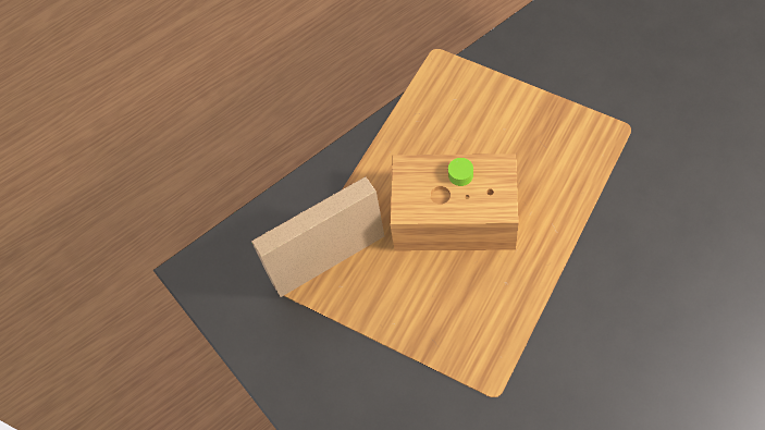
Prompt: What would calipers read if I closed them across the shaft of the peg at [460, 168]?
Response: 3 centimetres

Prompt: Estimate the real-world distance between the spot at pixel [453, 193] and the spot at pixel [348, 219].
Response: 11 centimetres

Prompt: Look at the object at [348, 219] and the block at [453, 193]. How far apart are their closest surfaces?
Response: 1 centimetre

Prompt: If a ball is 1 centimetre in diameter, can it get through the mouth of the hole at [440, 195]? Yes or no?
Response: Yes

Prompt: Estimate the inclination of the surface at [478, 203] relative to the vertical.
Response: 90°

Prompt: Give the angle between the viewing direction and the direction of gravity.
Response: 28°

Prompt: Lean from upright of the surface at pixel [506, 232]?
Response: 0°

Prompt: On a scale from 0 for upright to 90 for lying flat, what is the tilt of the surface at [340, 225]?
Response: 0°

